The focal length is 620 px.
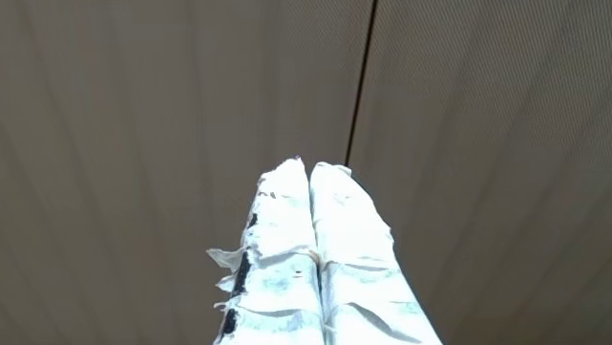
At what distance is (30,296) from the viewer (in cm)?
60.8

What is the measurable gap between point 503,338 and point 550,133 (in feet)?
1.148

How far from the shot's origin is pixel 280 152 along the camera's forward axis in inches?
17.16

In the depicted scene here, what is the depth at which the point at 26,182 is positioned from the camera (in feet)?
1.500

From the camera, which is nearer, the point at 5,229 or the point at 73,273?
the point at 5,229

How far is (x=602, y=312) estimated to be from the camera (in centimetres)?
64.9

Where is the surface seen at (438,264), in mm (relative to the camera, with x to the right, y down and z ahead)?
(118, 83, 565)

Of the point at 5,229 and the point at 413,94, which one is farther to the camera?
the point at 5,229

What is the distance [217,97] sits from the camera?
1.294ft

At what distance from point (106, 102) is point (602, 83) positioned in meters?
0.306

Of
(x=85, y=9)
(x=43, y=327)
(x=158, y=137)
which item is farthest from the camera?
(x=43, y=327)

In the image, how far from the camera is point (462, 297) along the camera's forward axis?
619 millimetres

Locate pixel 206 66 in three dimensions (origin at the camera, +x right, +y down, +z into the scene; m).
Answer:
(-0.060, -0.063, 0.373)

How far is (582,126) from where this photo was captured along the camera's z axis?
1.385 ft

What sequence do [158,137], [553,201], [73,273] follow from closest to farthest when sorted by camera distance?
[158,137]
[553,201]
[73,273]

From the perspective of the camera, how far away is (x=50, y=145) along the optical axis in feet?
1.399

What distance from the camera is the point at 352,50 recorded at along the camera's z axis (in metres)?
0.367

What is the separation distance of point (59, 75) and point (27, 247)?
0.223 meters

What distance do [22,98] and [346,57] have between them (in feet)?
0.679

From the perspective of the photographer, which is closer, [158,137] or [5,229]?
[158,137]

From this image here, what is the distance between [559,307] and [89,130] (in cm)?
48.7

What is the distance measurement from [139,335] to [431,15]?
1.660 feet

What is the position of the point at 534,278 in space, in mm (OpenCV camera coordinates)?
(210, 99, 588)
